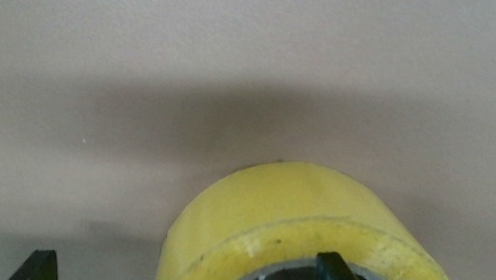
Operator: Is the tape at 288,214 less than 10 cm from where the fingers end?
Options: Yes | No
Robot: Yes
